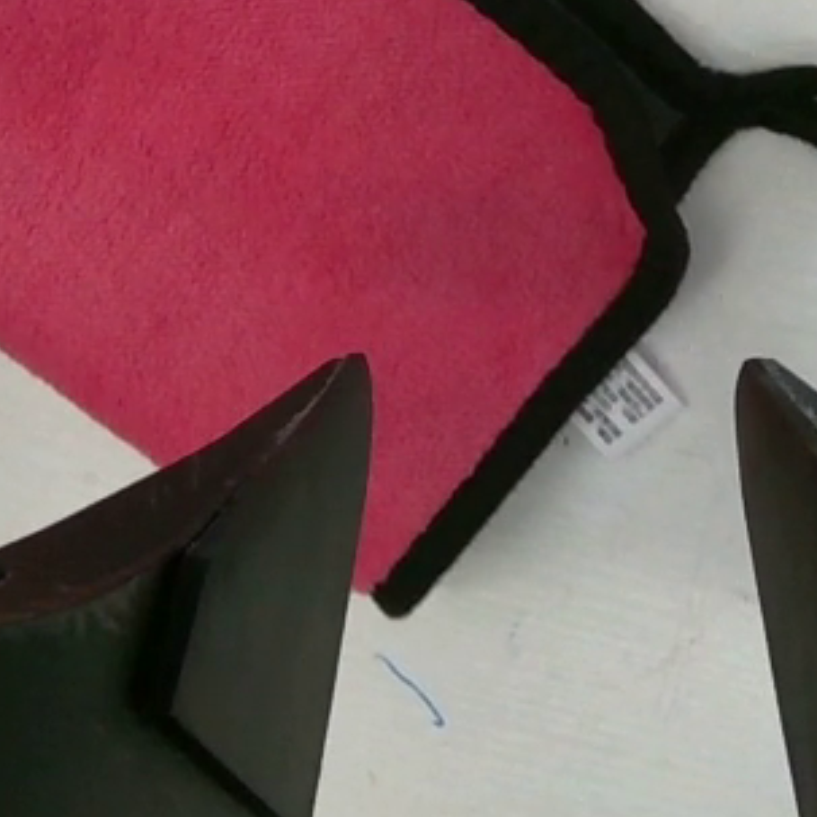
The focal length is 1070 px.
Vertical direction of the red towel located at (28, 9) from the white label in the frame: up
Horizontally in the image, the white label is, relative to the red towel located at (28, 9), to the right.
